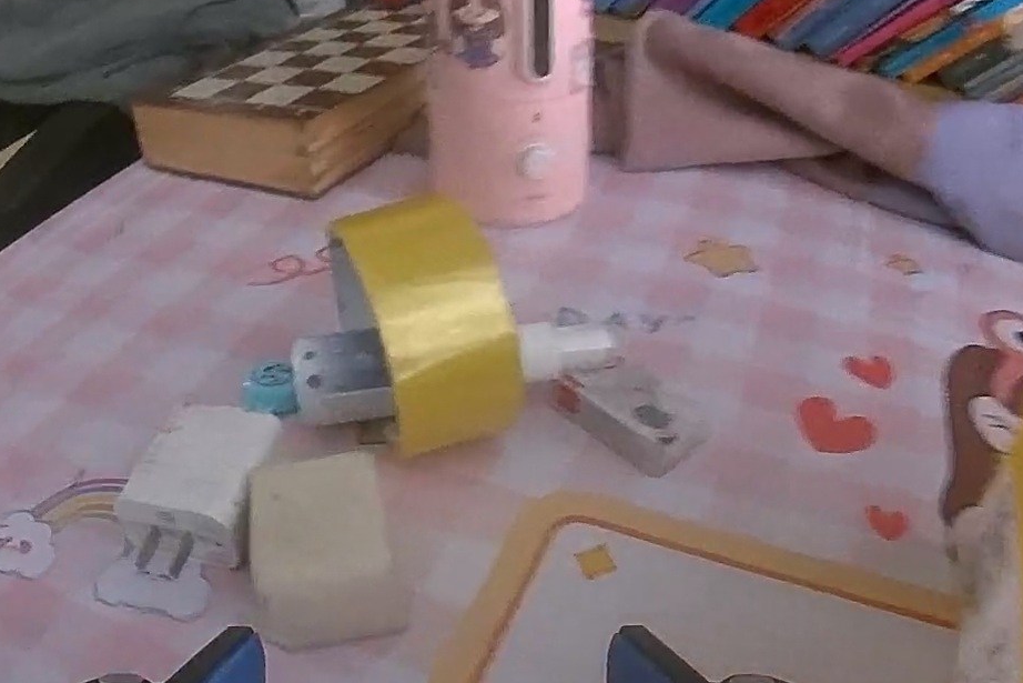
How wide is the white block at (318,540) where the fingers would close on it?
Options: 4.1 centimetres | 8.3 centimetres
4.1 centimetres
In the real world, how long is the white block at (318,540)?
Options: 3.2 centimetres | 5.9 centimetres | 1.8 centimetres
5.9 centimetres
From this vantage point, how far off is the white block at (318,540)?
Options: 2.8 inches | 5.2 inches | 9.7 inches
9.7 inches
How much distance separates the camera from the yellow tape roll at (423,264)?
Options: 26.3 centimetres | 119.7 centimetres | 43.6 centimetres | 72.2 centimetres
26.3 centimetres
